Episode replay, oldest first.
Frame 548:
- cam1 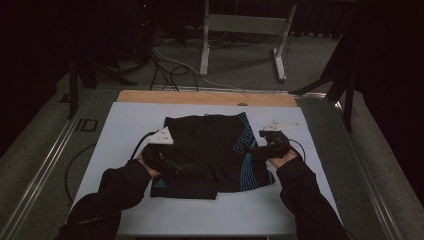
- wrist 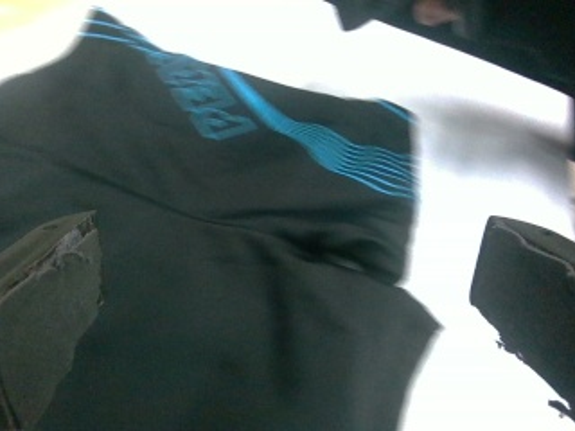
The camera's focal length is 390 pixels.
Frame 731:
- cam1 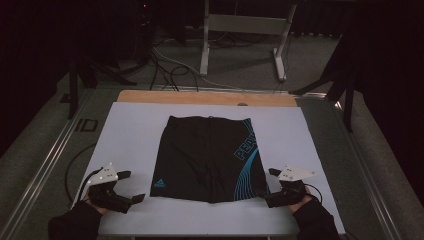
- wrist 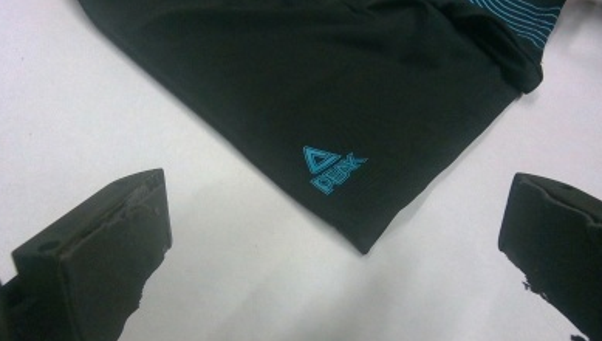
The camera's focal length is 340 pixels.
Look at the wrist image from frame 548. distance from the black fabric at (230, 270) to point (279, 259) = 0.030 metres
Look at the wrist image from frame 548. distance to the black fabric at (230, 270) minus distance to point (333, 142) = -0.092 metres
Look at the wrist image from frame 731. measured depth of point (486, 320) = 0.144 metres
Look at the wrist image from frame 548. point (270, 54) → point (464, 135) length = 0.197 metres
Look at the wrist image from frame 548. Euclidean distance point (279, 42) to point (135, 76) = 0.159 metres
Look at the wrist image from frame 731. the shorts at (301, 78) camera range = 0.214 metres
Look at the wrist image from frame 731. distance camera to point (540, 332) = 0.145 metres
